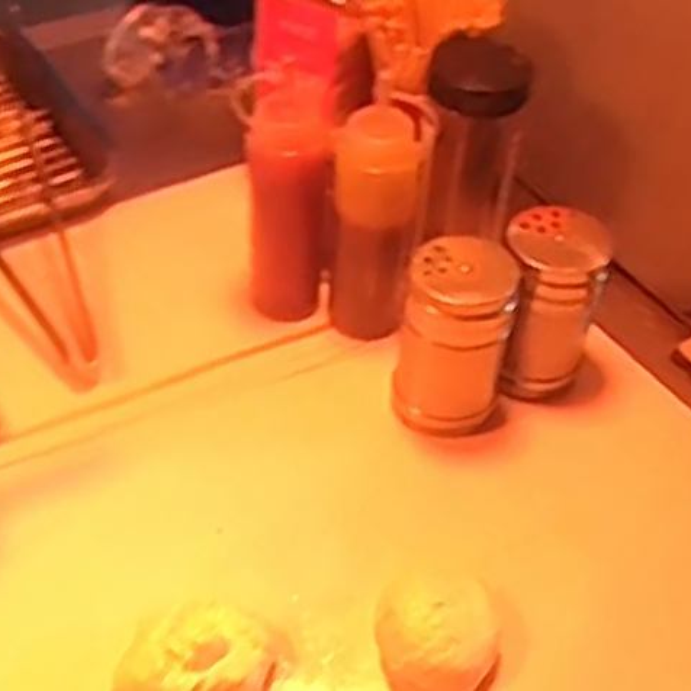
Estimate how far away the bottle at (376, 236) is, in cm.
67.6
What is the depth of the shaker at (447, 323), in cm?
63.7
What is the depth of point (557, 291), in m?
0.628
